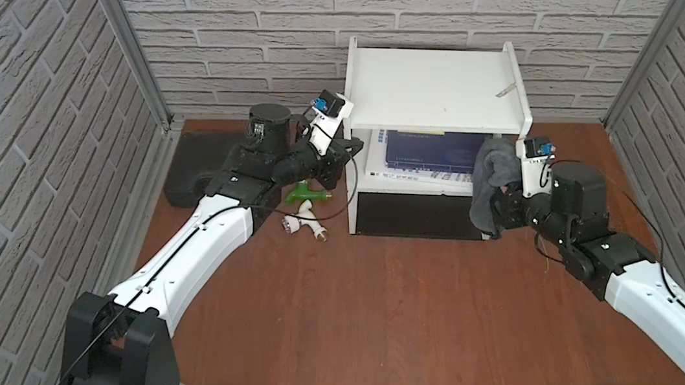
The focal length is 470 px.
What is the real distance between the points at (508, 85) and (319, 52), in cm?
48.5
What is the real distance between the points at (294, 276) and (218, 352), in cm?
19.6
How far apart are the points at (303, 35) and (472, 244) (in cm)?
60.0
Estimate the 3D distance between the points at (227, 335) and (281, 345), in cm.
10.5
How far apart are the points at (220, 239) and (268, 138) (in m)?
0.149
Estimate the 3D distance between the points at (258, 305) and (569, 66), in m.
0.905
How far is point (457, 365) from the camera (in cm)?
84.9
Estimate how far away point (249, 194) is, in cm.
59.1
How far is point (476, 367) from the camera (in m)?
0.845
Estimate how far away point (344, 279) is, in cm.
95.1
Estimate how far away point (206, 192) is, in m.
0.587
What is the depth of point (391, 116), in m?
0.754
